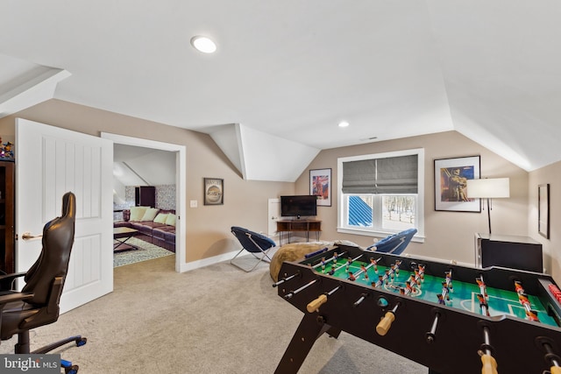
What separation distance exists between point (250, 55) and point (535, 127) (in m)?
2.32

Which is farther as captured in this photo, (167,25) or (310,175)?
(310,175)

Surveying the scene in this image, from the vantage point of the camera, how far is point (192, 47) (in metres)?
1.64

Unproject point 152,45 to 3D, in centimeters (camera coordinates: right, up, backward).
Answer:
(-93, 103, -161)

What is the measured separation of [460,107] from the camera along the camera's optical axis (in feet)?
7.91

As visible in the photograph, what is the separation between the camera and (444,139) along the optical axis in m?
3.90

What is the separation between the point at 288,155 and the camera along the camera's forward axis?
4887 mm

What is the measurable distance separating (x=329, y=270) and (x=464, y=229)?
336 cm

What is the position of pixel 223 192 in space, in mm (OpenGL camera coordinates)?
(-1093, -102, -4281)

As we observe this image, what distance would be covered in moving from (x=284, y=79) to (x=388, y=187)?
3434 mm

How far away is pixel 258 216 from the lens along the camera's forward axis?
16.3 feet

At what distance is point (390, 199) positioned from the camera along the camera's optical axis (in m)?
4.64

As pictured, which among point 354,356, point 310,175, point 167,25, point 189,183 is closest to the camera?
point 167,25

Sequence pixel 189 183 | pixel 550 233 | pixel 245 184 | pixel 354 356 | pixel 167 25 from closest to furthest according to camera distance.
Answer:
pixel 167 25
pixel 354 356
pixel 550 233
pixel 189 183
pixel 245 184

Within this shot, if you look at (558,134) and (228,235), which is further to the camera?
(228,235)

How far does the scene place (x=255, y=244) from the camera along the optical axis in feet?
12.0

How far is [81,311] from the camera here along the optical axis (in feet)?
7.87

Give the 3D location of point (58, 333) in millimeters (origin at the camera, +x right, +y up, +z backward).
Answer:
(-2032, -1339, -2025)

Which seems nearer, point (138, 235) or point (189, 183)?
point (189, 183)

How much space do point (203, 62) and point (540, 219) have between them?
13.5 feet

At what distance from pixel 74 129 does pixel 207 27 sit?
7.73 feet

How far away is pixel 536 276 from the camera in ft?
4.22

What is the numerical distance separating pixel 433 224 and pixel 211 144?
4.30 m
